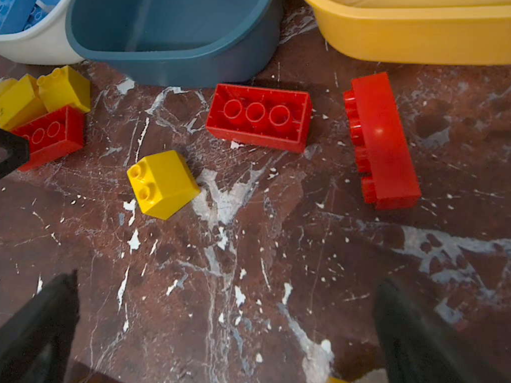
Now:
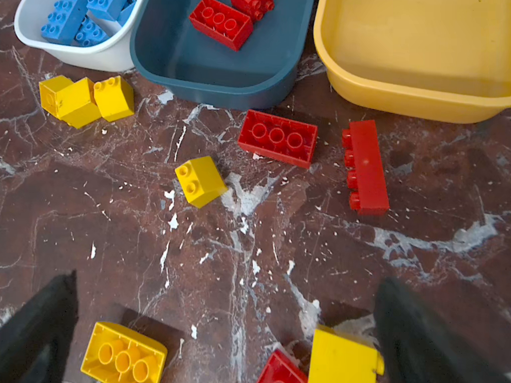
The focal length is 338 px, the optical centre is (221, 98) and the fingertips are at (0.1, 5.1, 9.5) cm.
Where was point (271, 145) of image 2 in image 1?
[249, 126]
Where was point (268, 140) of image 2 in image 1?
[245, 119]
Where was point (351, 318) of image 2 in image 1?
[380, 367]
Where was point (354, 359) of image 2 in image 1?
out of view
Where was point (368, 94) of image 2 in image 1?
[372, 33]
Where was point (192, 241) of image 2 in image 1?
[156, 265]
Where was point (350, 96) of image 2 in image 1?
[350, 46]
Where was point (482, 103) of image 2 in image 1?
out of view
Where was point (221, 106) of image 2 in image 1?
[189, 86]
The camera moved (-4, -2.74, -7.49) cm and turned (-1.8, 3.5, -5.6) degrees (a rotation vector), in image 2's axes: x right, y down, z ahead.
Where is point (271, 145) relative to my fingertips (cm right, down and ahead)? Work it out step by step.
Same point in image 1: (249, 126)
Lens distortion: small
Without the rotation = (249, 126) rotated by (1.8, -3.5, 5.6) degrees = (226, 117)
Parallax in x = 226 - 271 = -45 px
Pixels from centre = 226 - 221 = 5 px
Depth = (focal length * move right - pixels from centre * move ahead) / parallax = (338 * (-4) - 5 * (-7.49)) / (-45) = (-1352 - (-37.45)) / (-45) = -1314.55 / (-45) = 29.2 cm
Right of the camera: about 4.3 cm
Down from the camera: about 3.8 cm
From the fingertips = (right, down, depth) - fingertips = (4.3, 3.8, 29.2) - (0.1, 5.1, 9.5) = (4.2, -1.3, 19.7) cm
Would closing now pinch that exact spot? no
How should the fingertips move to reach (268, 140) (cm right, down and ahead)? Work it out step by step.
Same point in image 1: (245, 119)
Lens distortion: small
Without the rotation = (245, 119) rotated by (1.8, -3.5, 5.6) degrees = (223, 110)
Parallax in x = 223 - 268 = -45 px
Pixels from centre = 223 - 221 = 2 px
Depth = (focal length * move right - pixels from centre * move ahead) / parallax = (338 * (-4) - 2 * (-7.49)) / (-45) = (-1352 - (-14.98)) / (-45) = -1337.02 / (-45) = 29.7 cm
Right of the camera: about 4.1 cm
Down from the camera: about 3.4 cm
From the fingertips = (right, down, depth) - fingertips = (4.1, 3.4, 29.7) - (0.1, 5.1, 9.5) = (4.0, -1.7, 20.2) cm
Would closing now pinch that exact spot? no
